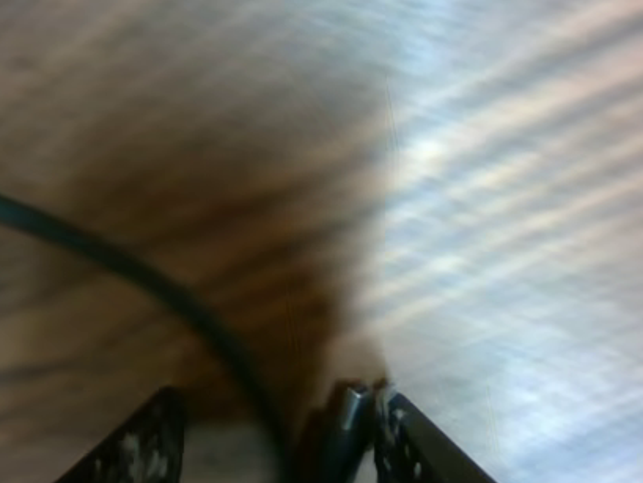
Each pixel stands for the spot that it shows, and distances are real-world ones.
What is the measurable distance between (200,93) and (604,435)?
10.0cm

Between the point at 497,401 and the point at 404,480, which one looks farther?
the point at 497,401

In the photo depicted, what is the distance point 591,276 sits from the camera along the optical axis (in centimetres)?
9.6

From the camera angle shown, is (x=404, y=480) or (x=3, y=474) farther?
(x=3, y=474)

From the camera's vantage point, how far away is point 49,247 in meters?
0.087

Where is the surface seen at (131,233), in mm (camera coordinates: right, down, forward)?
(-33, -1, 87)

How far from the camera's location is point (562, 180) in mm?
91

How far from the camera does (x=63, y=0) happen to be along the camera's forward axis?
0.078 metres

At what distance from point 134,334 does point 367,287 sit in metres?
0.043

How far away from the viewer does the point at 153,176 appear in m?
0.085

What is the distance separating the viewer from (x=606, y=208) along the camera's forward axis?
93 mm

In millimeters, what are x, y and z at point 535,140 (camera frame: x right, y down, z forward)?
(36, -17, 89)

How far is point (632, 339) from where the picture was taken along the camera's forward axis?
0.099 m

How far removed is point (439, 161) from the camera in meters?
0.089

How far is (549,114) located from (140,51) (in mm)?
69

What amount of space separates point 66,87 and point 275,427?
2.81 inches

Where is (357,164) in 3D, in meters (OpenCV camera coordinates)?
(0.006, -0.013, 0.088)

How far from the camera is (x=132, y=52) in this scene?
0.080 m

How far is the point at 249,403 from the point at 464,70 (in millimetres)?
70

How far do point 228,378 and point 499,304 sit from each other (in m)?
0.052
